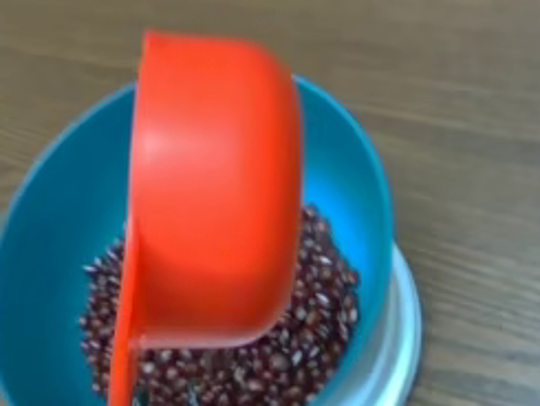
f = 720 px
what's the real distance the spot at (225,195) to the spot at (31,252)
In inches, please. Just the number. 8.9
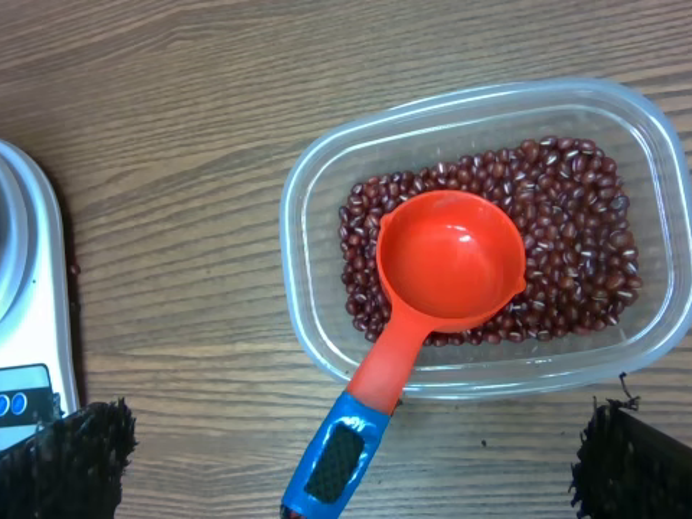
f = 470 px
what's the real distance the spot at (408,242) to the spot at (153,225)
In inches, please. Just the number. 7.1
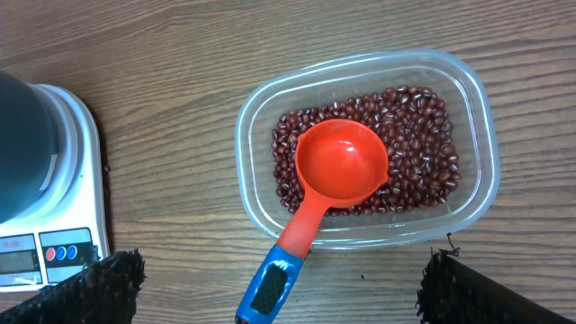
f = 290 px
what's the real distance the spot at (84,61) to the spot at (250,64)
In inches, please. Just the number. 8.1
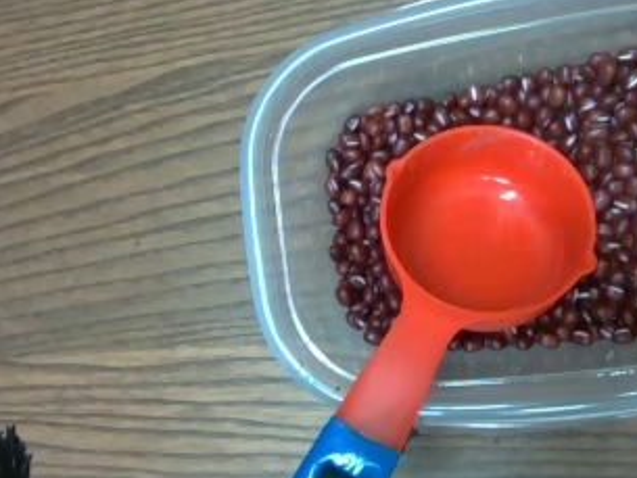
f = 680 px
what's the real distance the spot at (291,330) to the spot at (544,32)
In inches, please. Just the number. 4.5
